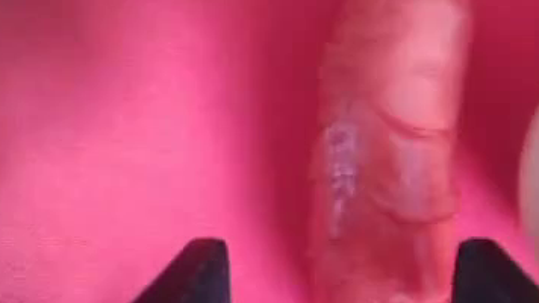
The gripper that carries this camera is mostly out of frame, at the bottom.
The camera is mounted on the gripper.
Sideways move to line up with the sausage at <388, 131>, please. Use cm. 0.8 cm to the right, approximately.
